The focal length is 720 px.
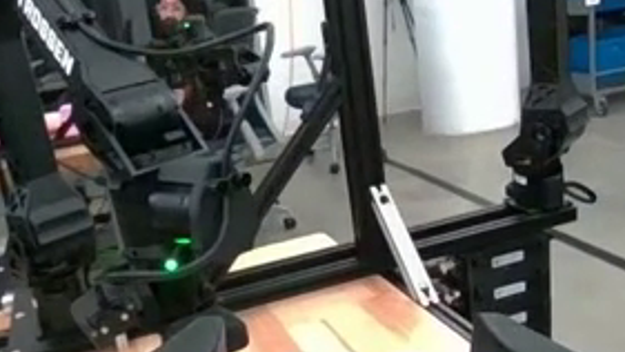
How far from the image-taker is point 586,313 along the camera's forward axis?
2.545 metres

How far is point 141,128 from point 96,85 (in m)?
0.047

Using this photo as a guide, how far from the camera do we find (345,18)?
2.576 feet

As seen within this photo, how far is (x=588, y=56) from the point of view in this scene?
16.979 feet

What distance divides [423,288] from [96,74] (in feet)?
1.346

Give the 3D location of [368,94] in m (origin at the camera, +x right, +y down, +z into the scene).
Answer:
(0.061, -0.089, 0.814)

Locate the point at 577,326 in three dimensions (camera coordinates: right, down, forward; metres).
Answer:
(0.901, 0.514, 2.450)

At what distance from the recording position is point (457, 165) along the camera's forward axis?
163.91 inches

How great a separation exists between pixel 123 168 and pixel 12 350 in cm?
31.0

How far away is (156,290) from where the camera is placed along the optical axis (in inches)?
23.52

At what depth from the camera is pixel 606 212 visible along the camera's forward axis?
3.412 meters

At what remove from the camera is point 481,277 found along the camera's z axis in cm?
90.1

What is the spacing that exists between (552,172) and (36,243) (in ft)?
2.036

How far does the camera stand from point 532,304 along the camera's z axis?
93.0cm

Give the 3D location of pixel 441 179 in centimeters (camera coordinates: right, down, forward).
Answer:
(69.8, 2.3, 395.1)

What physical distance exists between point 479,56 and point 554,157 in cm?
398.9

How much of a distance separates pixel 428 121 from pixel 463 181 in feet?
4.186

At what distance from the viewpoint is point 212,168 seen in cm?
53.4
